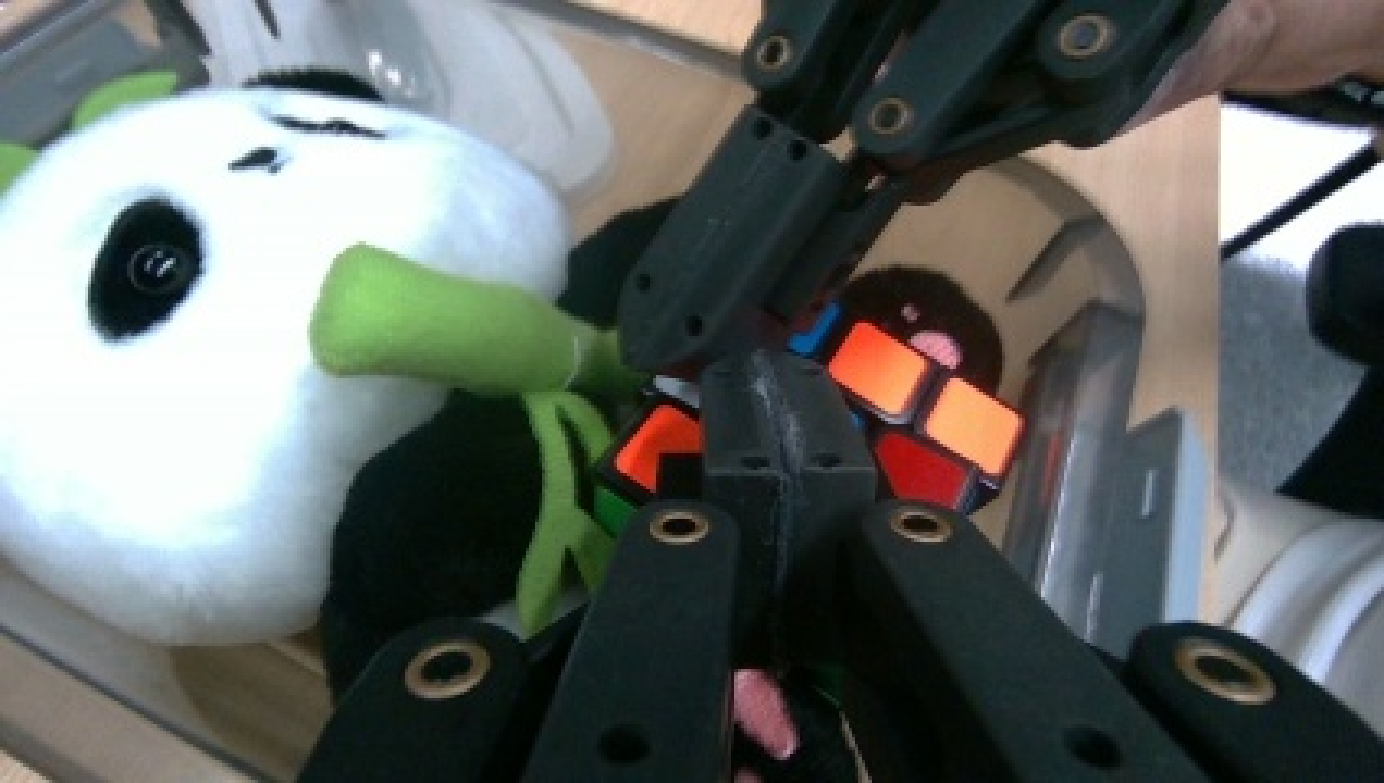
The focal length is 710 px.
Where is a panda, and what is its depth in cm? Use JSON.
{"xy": [230, 425], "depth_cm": 12.0}
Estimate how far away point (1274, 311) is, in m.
1.075
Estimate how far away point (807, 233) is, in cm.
9.9
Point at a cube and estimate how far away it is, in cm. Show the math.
Position in the image: (912, 393)
Opposite edges: (841, 347), (920, 399)
Apparent size = sqrt((920 - 841)^2 + (399 - 347)^2) = 95 px
Actual size ≈ 1.5 cm
Distance from the camera = focal length * actual size / apparent size = 710 * 1.5 / 95 = 11.2 cm
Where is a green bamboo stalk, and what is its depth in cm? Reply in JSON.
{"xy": [442, 334], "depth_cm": 10.2}
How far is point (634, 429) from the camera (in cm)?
10.2
